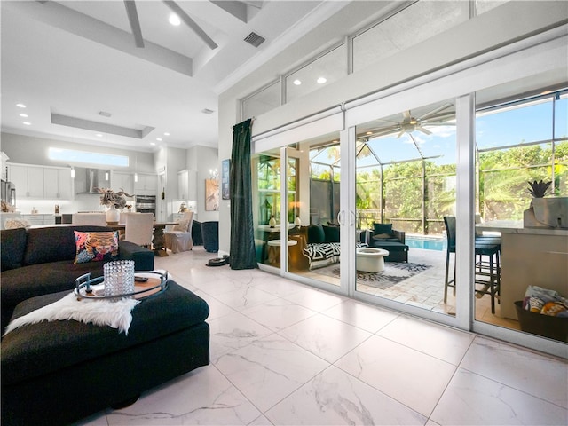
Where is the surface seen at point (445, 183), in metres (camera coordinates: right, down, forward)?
(1.92, -0.35, 2.97)

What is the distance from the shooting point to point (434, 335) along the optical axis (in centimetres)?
211

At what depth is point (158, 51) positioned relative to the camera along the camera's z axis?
158 inches

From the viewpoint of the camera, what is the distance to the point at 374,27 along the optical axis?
2766mm

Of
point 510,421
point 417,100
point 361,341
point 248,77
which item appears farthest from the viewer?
point 248,77

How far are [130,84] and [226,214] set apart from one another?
119 inches

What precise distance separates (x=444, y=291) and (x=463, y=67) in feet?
7.58

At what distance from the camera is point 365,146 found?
3.25 metres

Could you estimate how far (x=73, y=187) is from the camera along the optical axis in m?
7.74

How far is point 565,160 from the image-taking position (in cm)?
205

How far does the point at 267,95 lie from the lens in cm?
423

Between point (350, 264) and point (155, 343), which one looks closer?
point (155, 343)

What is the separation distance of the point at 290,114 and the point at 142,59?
98.4 inches

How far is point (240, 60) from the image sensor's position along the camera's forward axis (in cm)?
396

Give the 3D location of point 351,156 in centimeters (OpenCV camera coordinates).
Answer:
(81, -67, 301)

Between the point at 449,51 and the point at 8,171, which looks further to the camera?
the point at 8,171

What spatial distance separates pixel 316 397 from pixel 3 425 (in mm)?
1424

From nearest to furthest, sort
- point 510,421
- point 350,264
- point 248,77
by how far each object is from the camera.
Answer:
1. point 510,421
2. point 350,264
3. point 248,77

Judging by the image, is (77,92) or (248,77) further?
(77,92)

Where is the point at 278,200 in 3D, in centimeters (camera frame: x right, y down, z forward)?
(-10, -22, 423)

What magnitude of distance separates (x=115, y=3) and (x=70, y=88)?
8.87 ft

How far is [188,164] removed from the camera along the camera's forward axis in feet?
30.2

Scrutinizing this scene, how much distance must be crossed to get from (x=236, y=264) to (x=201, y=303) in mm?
2732
